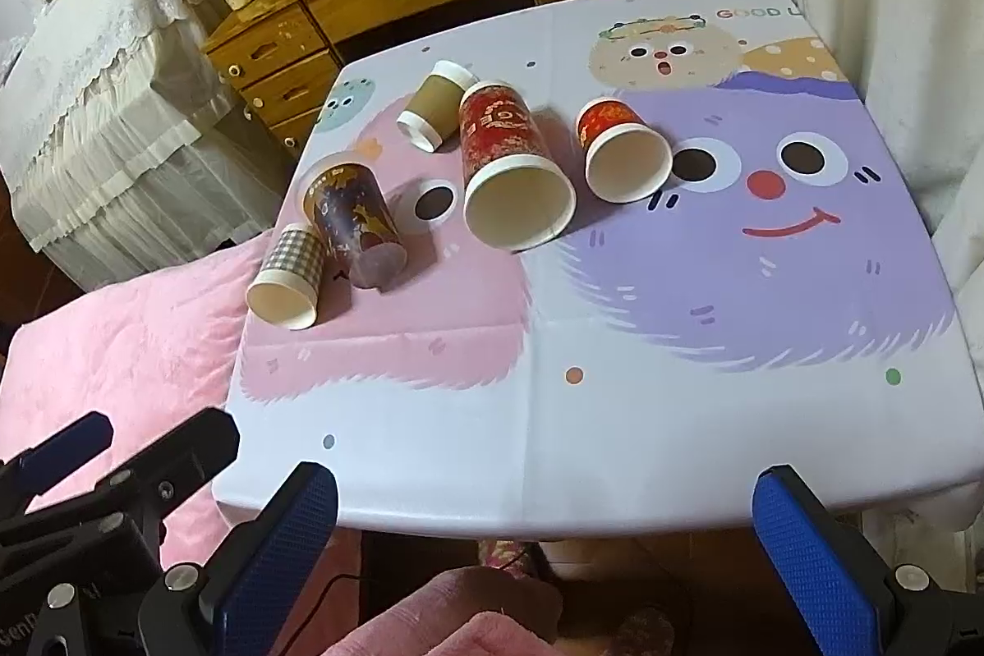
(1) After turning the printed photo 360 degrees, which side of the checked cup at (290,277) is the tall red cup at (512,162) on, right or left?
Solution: Right
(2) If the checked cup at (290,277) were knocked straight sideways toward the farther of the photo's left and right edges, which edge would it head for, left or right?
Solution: Right
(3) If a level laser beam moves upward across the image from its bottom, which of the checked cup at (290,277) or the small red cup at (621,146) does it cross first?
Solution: The checked cup
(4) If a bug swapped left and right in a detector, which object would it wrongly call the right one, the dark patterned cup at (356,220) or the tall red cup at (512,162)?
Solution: The dark patterned cup
